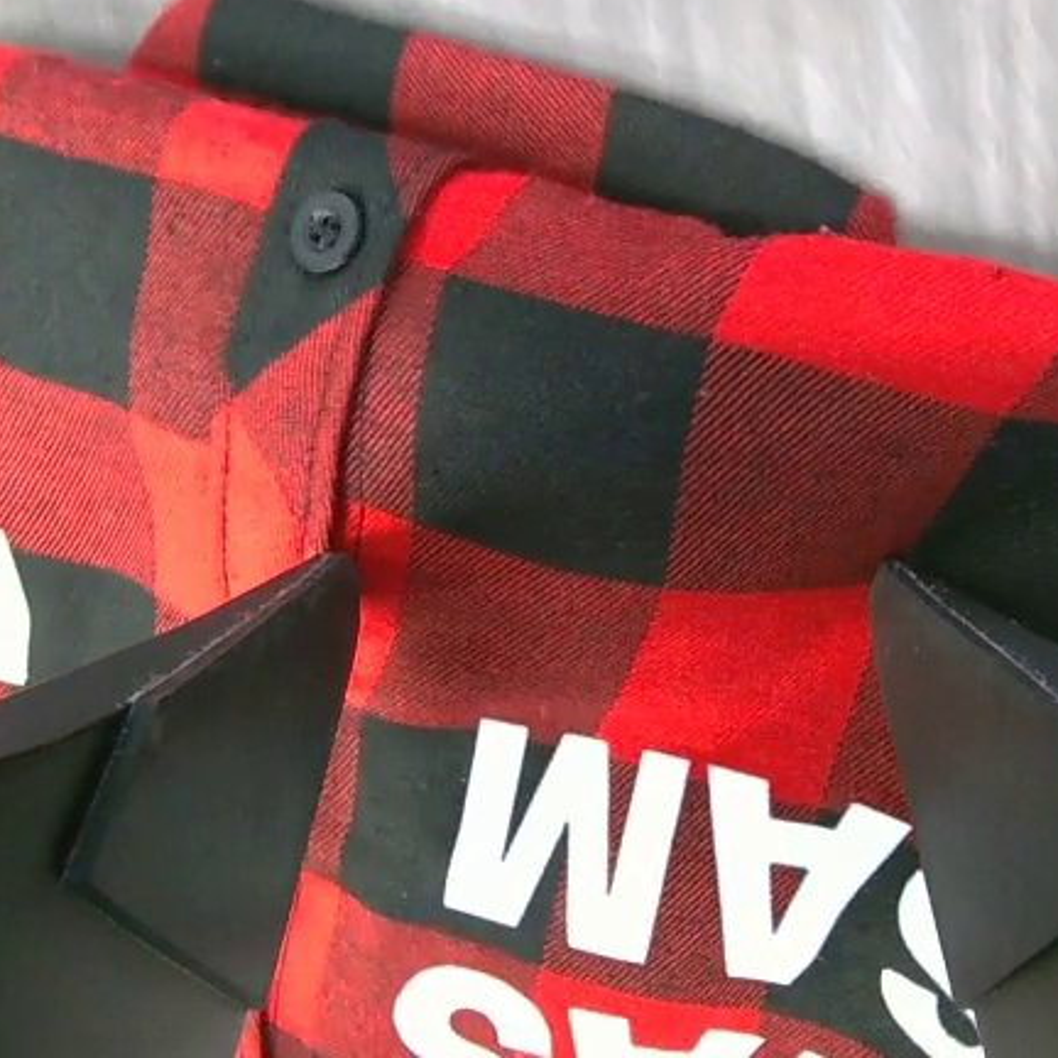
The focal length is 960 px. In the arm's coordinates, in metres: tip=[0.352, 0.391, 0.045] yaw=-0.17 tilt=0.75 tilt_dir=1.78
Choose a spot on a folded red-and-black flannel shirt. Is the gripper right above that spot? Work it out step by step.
Folded red-and-black flannel shirt: at (574, 446)
Spot straight below the gripper: (607, 584)
Gap right in the picture ≈ -0.001 m
Gap up in the picture ≈ 0.023 m
Picture right, in the arm's axes = (cos(yaw), sin(yaw)) = (cos(-0.17), sin(-0.17)) = (0.986, -0.169)
Picture up, in the arm's axes = (-sin(yaw), cos(yaw)) = (0.169, 0.986)
Move = gap right · picture right + gap up · picture up = -0.001 · (0.986, -0.169) + 0.023 · (0.169, 0.986) = (0.003, 0.023) m
Goal = tip + move = (0.352, 0.391) + (0.003, 0.023) = (0.355, 0.414) m
Distance to move = √(0.003² + 0.023²) = 0.023 m
Lined up (within 0.02 m)? 0.023 ≥ 0.02, so no
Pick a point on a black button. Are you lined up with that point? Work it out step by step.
Black button: at (329, 228)
Spot straight below the gripper: (607, 584)
Gap right in the picture ≈ -0.039 m
Gap up in the picture ≈ 0.053 m
Picture right, in the arm's axes = (cos(yaw), sin(yaw)) = (cos(-0.17), sin(-0.17)) = (0.986, -0.169)
Picture up, in the arm's axes = (-sin(yaw), cos(yaw)) = (0.169, 0.986)
Move = gap right · picture right + gap up · picture up = -0.039 · (0.986, -0.169) + 0.053 · (0.169, 0.986) = (-0.029, 0.059) m
Goal = tip + move = (0.352, 0.391) + (-0.029, 0.059) = (0.323, 0.450) m
Distance to move = √((-0.029)² + 0.059²) = 0.066 m
Lined up (within 0.02 m)? 0.066 ≥ 0.02, so no
